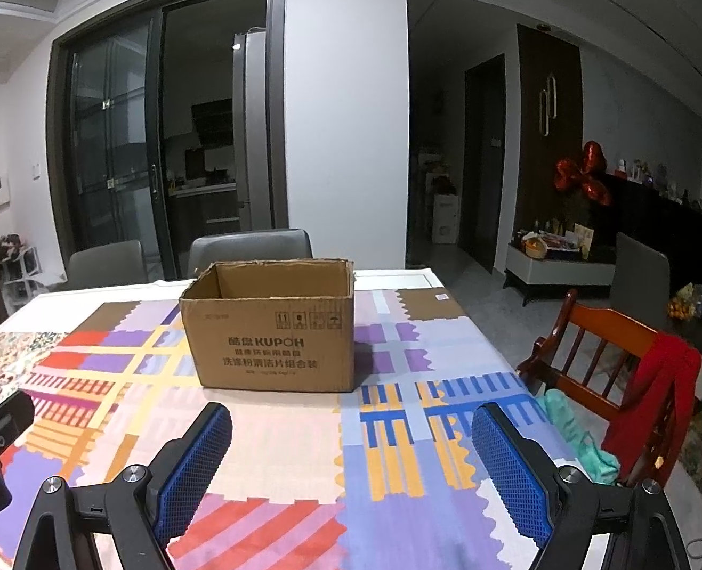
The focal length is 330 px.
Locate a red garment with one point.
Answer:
(655, 398)

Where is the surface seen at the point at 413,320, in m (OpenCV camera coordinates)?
(0.125, 0.071, 0.644)

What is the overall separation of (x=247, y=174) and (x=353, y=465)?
1.695 m

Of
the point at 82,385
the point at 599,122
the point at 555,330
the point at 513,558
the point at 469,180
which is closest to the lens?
the point at 513,558

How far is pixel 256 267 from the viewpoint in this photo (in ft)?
1.723

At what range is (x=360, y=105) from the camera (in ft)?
4.598

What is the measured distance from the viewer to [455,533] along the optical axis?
242 millimetres

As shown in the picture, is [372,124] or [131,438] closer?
[131,438]

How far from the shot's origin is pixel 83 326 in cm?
63.1

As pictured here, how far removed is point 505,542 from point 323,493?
0.200m

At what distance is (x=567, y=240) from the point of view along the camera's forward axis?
7.409 feet

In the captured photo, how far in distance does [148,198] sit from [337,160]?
3.618 feet

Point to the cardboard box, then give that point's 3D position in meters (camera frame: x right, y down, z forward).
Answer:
(273,324), at (-0.097, 0.049, 0.402)

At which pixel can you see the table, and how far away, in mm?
(403,279), 849 mm

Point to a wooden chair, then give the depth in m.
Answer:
(612, 325), 0.517 m

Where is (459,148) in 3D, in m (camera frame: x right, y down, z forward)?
(1.223, -1.574, 3.395)

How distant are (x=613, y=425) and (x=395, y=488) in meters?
0.530

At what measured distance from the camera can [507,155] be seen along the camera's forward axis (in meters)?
2.443

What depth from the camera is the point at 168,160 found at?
343.7 cm

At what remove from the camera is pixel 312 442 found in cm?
36.5

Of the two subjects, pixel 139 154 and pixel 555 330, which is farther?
pixel 139 154
